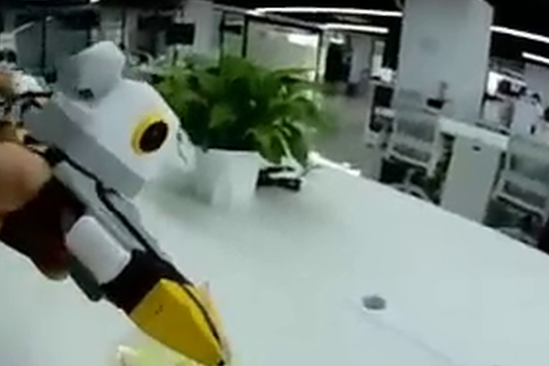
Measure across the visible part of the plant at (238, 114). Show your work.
Physical size ≈ 18.7 cm
Opposite edges: (232, 149), (249, 60)
Size in pixels = √((249 − 232)² + (149 − 60)²) = 91 px
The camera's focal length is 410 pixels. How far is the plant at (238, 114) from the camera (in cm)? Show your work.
Distance = focal length × physical size ÷ size in pixels = 410 × 18.7 ÷ 91 = 84.3 cm
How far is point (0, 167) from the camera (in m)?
0.218
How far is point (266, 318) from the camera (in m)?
0.549
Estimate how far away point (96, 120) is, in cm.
22.2
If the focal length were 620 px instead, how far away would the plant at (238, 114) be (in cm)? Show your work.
Distance = focal length × physical size ÷ size in pixels = 620 × 18.7 ÷ 91 = 127.4 cm
